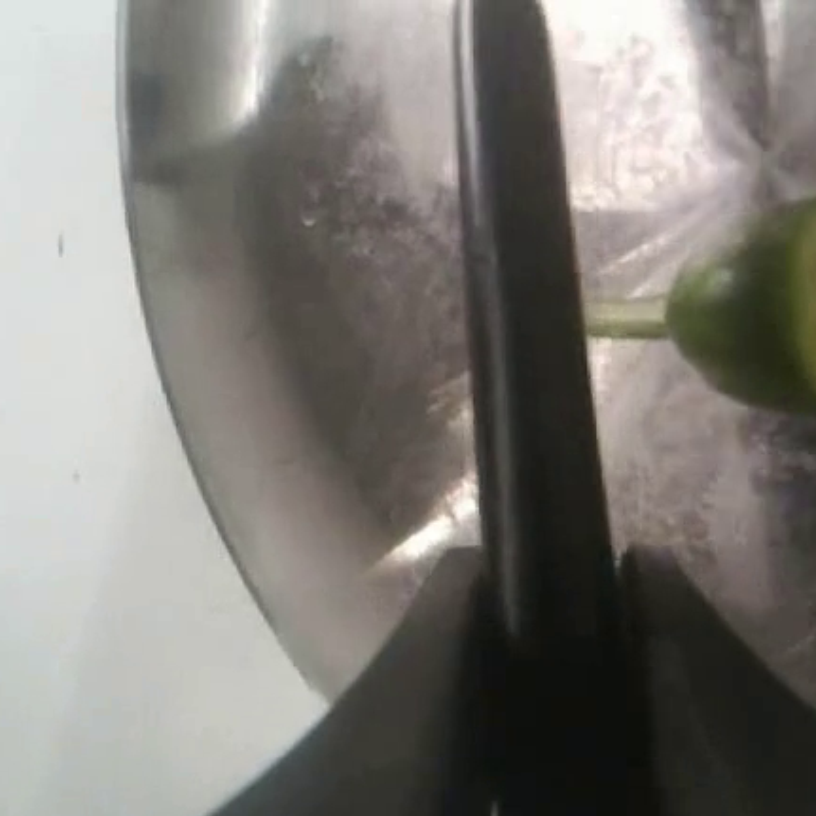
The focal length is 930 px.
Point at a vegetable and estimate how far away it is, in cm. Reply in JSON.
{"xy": [773, 317], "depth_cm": 10.7}
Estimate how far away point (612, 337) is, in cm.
15.1
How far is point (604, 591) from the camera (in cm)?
10.1
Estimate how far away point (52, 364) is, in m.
0.240
